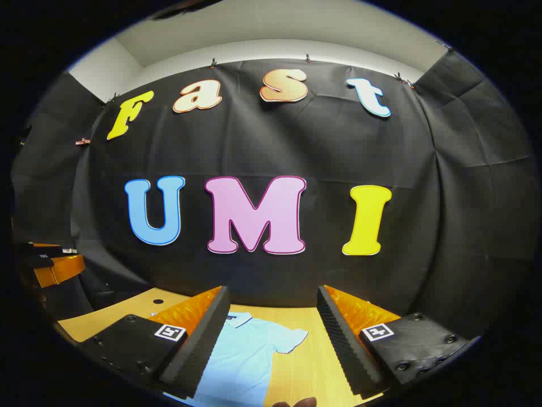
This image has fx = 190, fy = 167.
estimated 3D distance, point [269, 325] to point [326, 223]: 48.8 cm
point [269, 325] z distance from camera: 52.2 cm
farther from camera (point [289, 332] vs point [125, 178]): point [125, 178]
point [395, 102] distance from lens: 53.5 cm
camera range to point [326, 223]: 61.6 cm
